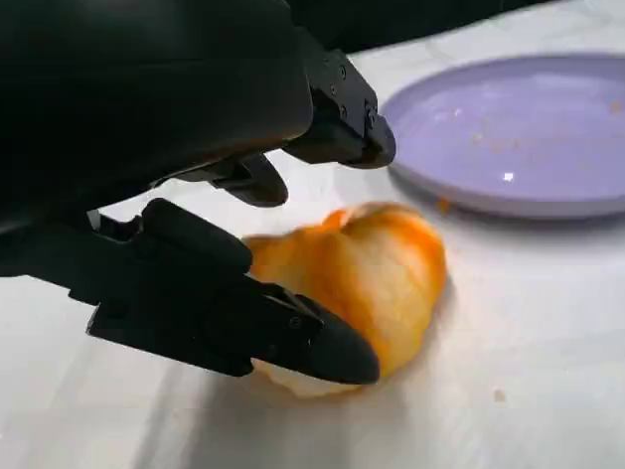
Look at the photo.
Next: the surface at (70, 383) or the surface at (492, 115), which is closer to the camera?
surface at (70, 383)
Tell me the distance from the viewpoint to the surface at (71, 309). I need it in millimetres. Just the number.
232
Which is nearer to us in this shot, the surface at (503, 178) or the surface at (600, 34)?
surface at (503, 178)
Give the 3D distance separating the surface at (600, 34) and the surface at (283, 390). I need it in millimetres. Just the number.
492
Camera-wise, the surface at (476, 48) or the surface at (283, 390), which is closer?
surface at (283, 390)
